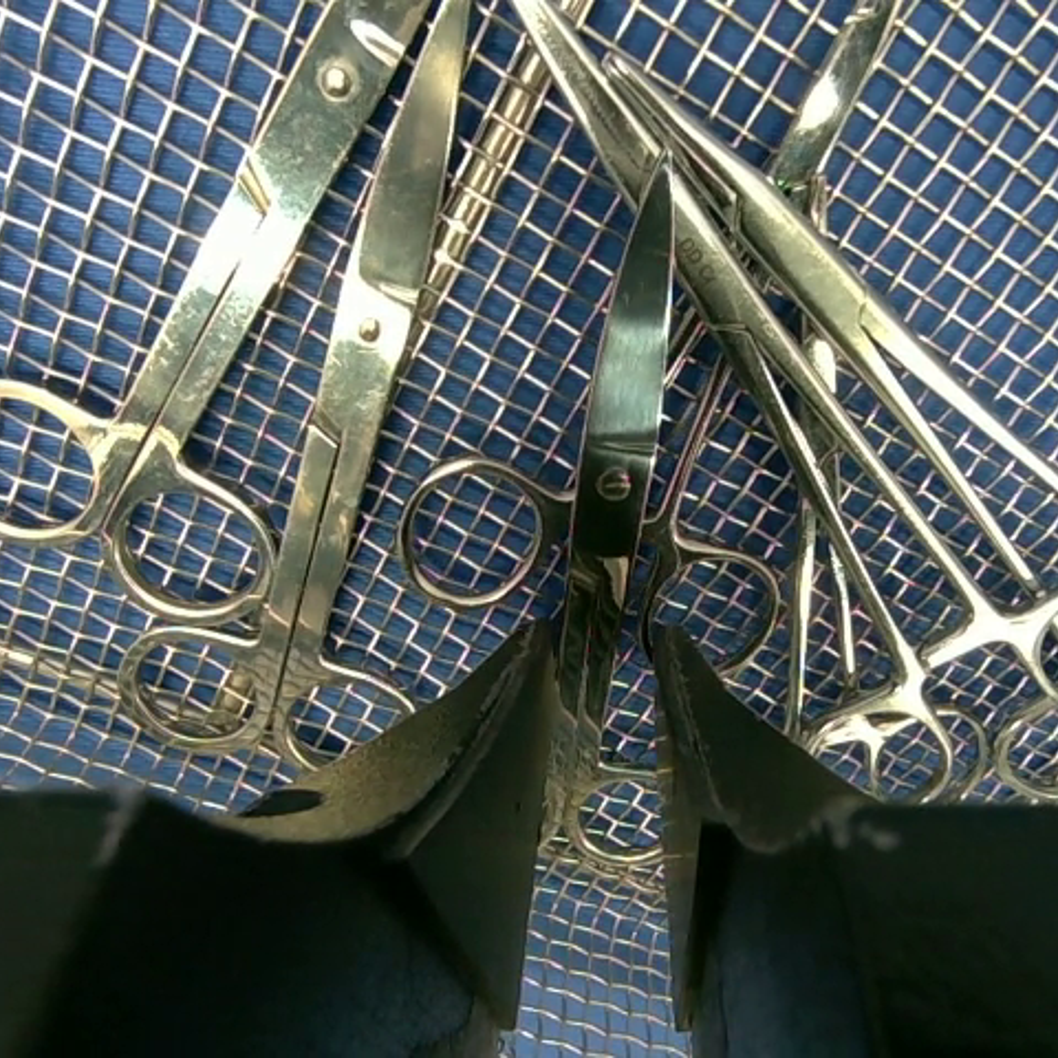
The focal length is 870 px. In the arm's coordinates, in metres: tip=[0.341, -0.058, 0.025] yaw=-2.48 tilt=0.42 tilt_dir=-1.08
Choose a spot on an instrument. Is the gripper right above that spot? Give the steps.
Instrument: pixel (274, 666)
Where the gripper would land: (605, 638)
Gap right in the picture ≈ -0.059 m
Gap up in the picture ≈ -0.007 m
Picture right, in the arm's axes = (cos(yaw), sin(yaw)) = (cos(-2.48), sin(-2.48)) = (-0.789, -0.614)
Picture up, in the arm's axes = (-sin(yaw), cos(yaw)) = (0.614, -0.789)
Move = gap right × picture right + gap up × picture up = -0.059 × (-0.789, -0.614) + (-0.007) × (0.614, -0.789) = (0.042, 0.042) m
New position = tip + move = (0.341, -0.058) + (0.042, 0.042) = (0.383, -0.016) m
Length of the move = √(0.042² + 0.042²) = 0.059 m
Lined up (within 0.02 m)? 0.059 ≥ 0.02, so no
